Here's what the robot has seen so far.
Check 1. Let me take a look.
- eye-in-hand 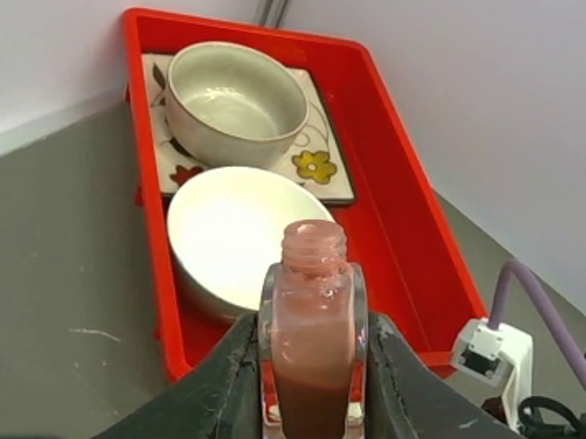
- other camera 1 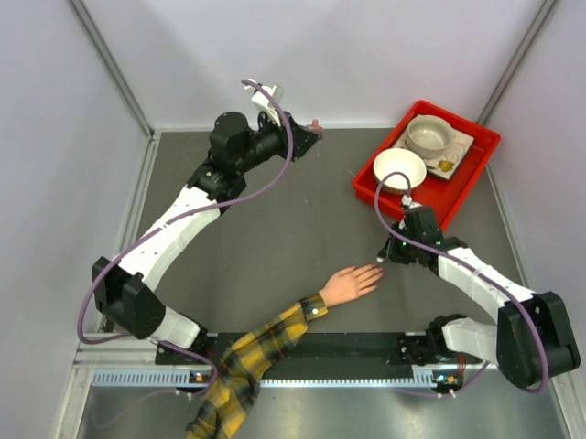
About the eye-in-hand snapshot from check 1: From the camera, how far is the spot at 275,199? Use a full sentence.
The camera sees the spot at 275,199 at a depth of 60.7 centimetres.
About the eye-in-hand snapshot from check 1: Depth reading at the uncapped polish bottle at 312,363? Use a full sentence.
The camera is separated from the uncapped polish bottle at 312,363 by 11.4 centimetres.
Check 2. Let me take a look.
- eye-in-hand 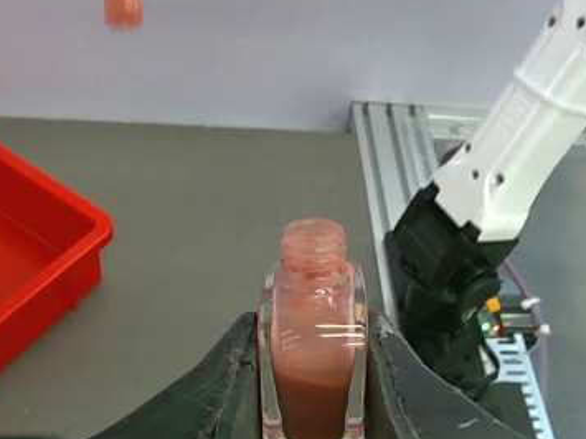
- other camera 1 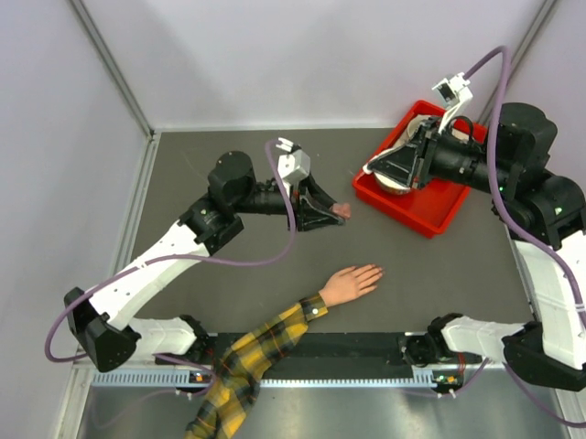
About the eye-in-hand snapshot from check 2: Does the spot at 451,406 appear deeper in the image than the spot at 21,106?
No
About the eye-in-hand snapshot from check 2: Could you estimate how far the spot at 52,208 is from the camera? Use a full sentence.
Measured from the camera, the spot at 52,208 is 57.7 centimetres away.
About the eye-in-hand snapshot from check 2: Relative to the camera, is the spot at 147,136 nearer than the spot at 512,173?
No
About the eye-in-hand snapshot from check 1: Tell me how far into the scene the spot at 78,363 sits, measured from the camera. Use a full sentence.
Looking through the camera, the spot at 78,363 is about 51.0 centimetres away.
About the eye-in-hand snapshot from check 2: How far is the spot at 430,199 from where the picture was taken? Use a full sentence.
From the lens, the spot at 430,199 is about 49.0 centimetres away.
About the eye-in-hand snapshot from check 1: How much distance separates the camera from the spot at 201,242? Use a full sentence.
The camera sees the spot at 201,242 at a depth of 56.9 centimetres.
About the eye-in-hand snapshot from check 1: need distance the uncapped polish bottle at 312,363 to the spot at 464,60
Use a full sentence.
Between the uncapped polish bottle at 312,363 and the spot at 464,60, the distance is 69.6 centimetres.
